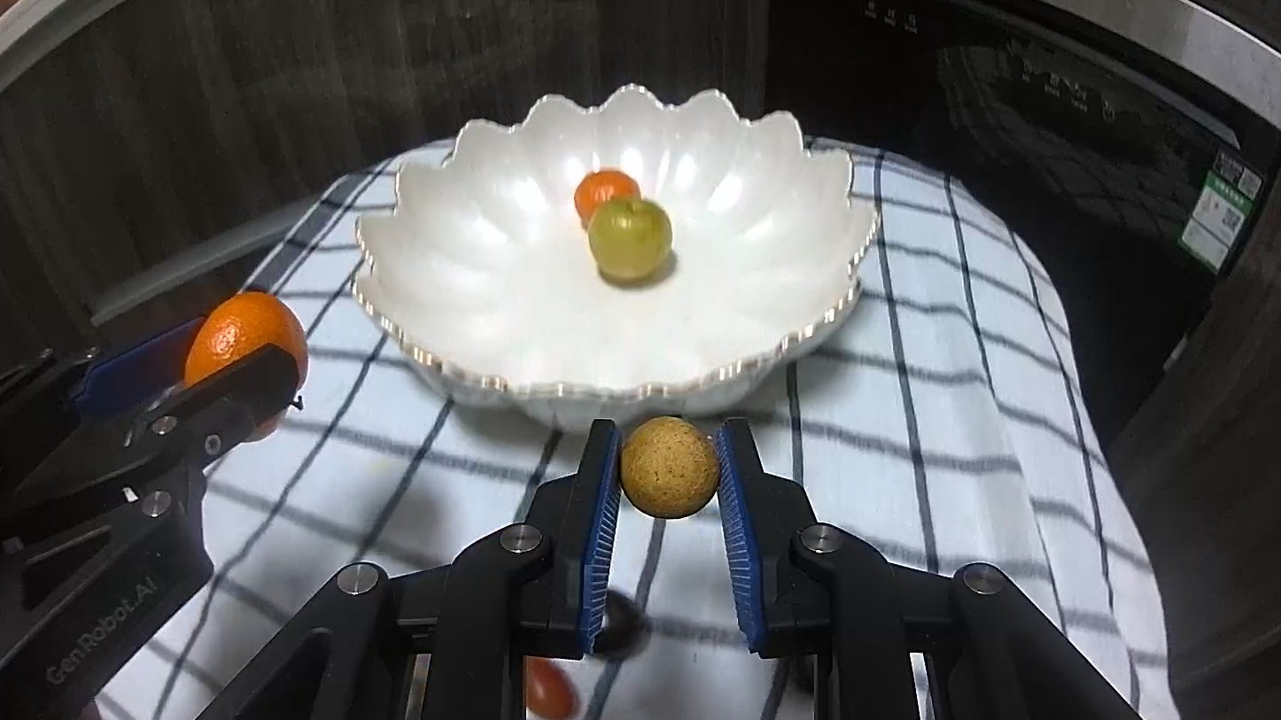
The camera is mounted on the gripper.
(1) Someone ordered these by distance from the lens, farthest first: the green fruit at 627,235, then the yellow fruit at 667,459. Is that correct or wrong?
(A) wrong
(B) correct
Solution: (B) correct
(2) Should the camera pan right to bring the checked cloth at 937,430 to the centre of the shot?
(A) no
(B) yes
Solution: (B) yes
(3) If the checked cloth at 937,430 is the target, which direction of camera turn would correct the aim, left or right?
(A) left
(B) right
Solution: (B) right
